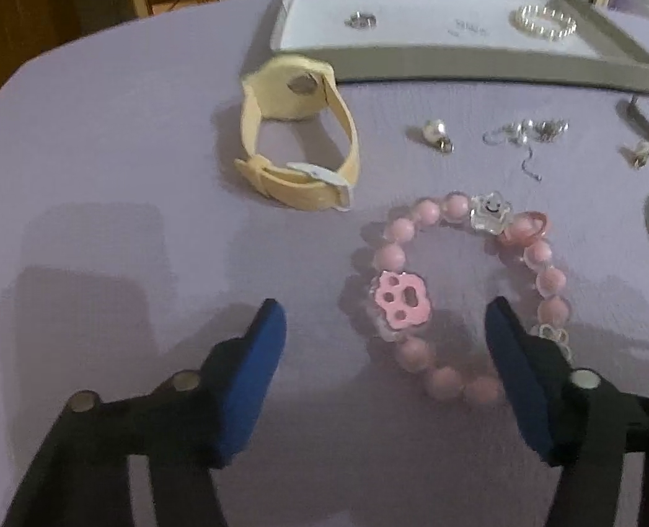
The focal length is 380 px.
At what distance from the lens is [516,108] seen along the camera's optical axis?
0.624 ft

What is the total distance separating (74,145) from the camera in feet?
0.70

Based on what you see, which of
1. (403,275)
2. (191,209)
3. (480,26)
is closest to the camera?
(403,275)

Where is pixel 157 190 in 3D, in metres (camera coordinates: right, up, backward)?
(-0.086, 0.034, -0.179)

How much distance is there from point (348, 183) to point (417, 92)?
101 millimetres

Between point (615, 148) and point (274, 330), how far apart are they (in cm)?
20.9

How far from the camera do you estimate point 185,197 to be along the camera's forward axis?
0.572 ft

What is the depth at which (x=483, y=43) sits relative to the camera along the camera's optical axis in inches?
9.38

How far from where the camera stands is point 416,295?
0.416 feet

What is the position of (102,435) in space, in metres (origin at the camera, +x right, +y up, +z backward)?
(-0.049, -0.038, -0.066)

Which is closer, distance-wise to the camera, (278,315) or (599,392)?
(599,392)

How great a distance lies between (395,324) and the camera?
0.393 ft

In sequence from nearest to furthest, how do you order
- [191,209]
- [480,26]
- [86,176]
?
[191,209], [86,176], [480,26]

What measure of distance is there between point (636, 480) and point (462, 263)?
112mm

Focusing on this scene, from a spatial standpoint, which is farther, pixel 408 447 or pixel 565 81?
pixel 565 81

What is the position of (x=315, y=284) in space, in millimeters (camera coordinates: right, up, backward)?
(-4, -8, -143)

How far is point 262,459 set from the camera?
0.11 m

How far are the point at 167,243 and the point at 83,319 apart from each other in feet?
0.17

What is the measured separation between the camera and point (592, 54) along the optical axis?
0.754 ft

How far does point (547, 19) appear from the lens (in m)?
0.27

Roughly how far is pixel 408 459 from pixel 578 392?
60mm

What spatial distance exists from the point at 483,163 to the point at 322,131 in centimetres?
8.4

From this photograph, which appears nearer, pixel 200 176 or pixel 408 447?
pixel 408 447
